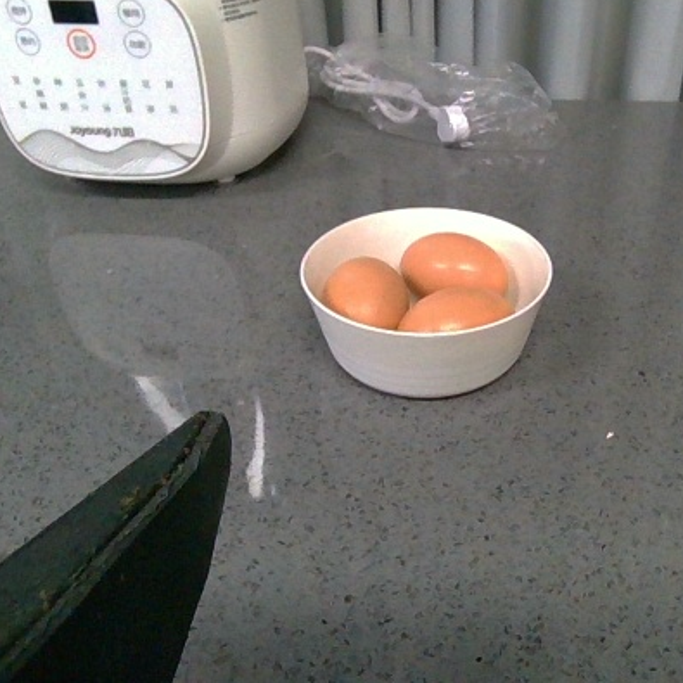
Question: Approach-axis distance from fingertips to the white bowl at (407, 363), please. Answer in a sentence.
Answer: The gripper's remaining advance to be level with the white bowl at (407, 363) is 159 millimeters.

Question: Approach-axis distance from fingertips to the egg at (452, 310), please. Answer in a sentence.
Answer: The gripper's remaining advance to be level with the egg at (452, 310) is 178 millimeters.

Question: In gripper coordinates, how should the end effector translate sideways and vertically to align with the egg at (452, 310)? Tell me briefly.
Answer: Move 4 millimeters to the left and 94 millimeters down.

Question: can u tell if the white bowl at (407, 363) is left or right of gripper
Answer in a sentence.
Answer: To line up with the white bowl at (407, 363), the gripper must shift left.

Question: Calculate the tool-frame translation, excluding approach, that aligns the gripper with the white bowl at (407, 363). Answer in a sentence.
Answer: The gripper should go 23 millimeters to the left and 109 millimeters down.

